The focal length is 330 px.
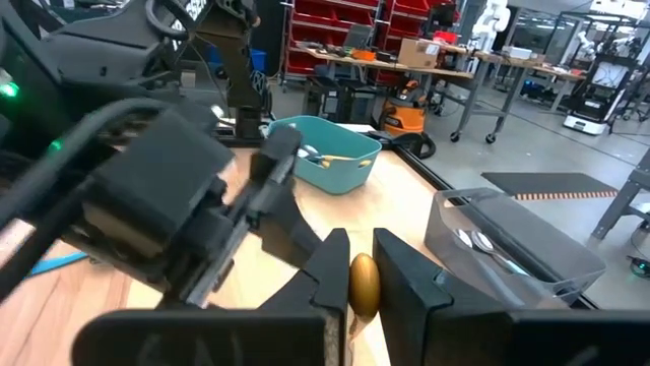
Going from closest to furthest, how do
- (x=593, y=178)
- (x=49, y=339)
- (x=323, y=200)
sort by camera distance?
1. (x=49, y=339)
2. (x=323, y=200)
3. (x=593, y=178)

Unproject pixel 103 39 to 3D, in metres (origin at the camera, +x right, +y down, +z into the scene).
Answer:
(-0.146, -0.094, 0.212)

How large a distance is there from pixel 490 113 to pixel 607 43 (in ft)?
7.738

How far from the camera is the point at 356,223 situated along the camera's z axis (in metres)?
0.530

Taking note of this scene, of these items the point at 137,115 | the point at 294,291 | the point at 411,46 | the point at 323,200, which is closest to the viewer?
the point at 294,291

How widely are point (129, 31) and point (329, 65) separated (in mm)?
3421

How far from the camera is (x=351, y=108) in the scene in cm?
319.5

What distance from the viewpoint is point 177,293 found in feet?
0.503

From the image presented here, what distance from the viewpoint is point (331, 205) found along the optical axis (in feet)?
1.848

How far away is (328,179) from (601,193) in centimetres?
361.3

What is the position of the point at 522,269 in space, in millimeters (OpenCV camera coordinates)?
(287, 126, 482)

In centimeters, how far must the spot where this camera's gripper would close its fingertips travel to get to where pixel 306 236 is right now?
8.8

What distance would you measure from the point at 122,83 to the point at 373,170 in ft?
1.893

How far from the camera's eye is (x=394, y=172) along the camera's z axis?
0.730 metres

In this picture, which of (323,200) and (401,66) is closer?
(323,200)

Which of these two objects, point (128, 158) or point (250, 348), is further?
point (128, 158)

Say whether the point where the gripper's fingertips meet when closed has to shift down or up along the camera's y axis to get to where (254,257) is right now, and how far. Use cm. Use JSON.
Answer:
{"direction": "down", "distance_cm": 7.6}

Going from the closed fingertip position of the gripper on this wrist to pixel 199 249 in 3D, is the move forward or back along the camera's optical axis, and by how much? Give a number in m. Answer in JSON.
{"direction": "forward", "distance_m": 0.045}

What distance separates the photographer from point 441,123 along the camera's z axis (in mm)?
4244

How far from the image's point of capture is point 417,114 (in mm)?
3273

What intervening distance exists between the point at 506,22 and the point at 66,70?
390.4 cm

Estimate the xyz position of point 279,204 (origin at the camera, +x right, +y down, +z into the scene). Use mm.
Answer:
(-27, 12, 185)

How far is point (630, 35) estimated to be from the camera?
4545 mm

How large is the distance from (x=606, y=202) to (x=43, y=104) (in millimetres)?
3841

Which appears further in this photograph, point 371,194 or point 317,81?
point 317,81

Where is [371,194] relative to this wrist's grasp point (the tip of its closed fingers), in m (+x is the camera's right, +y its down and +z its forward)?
(0.072, 0.001, 0.514)

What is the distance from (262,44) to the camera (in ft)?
13.062
